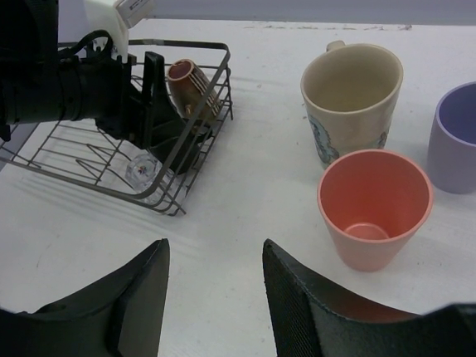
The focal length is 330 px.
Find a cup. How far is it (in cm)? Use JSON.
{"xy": [375, 194], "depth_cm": 32.3}
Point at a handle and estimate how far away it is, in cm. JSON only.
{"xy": [338, 45], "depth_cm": 34.8}
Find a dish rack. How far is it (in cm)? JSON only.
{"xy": [75, 153], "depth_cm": 61.3}
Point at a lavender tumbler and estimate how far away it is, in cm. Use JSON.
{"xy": [451, 167], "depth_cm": 31.5}
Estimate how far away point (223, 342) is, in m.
0.369
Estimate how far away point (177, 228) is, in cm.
46.1
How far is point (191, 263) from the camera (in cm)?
42.9
